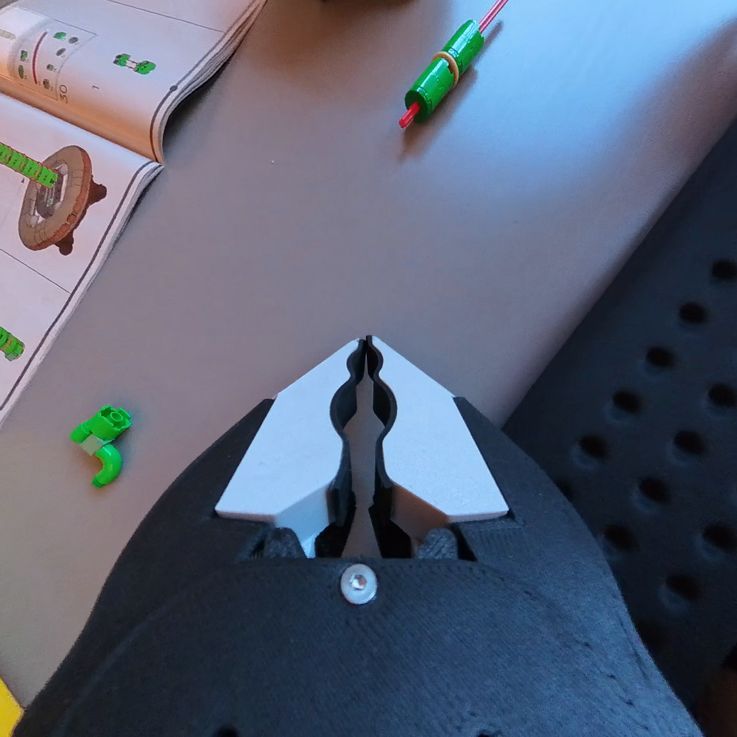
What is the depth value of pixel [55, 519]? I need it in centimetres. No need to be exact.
Around 17 centimeters.

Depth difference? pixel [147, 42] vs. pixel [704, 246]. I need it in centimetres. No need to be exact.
Around 8 centimeters.

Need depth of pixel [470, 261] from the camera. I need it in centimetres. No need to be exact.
Around 16 centimeters.

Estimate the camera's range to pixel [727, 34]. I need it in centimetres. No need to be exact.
Around 15 centimeters.

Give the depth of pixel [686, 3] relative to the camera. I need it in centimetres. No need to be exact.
Around 16 centimeters.

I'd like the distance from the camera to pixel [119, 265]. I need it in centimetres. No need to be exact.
Around 19 centimeters.

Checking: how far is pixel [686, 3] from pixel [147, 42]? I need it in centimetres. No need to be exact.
Around 31 centimeters.

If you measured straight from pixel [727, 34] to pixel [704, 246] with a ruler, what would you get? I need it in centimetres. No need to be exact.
Around 13 centimeters.

